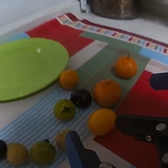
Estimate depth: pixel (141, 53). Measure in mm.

377

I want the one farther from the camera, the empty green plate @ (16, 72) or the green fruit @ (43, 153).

empty green plate

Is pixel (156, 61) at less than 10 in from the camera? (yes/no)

No

